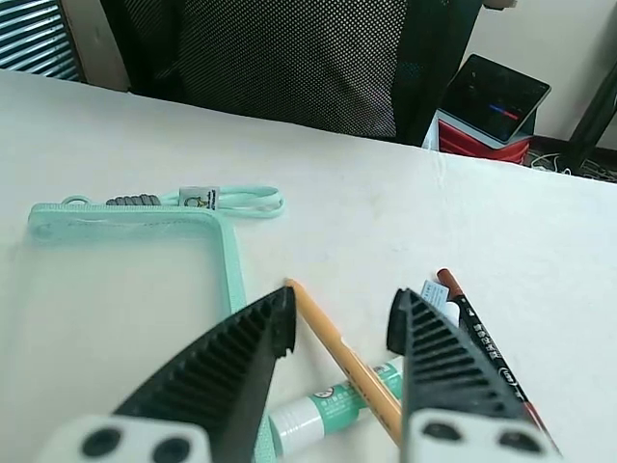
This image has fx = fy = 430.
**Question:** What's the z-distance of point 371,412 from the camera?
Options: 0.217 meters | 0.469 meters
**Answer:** 0.217 meters

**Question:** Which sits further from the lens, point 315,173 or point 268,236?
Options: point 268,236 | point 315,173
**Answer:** point 315,173

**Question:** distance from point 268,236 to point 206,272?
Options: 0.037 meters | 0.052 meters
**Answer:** 0.052 meters

